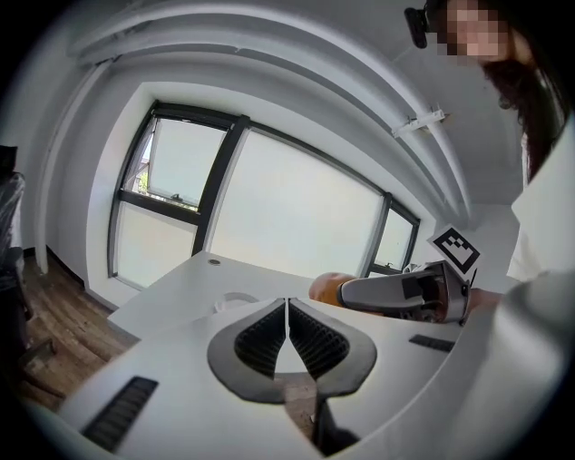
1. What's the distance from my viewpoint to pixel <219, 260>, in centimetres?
64.6 centimetres
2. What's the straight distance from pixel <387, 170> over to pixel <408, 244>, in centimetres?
134.9 centimetres
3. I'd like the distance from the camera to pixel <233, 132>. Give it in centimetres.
88.3 centimetres
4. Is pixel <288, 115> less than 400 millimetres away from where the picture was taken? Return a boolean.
false
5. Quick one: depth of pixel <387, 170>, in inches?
38.9 inches
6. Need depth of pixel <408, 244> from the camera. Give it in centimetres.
163.9 centimetres
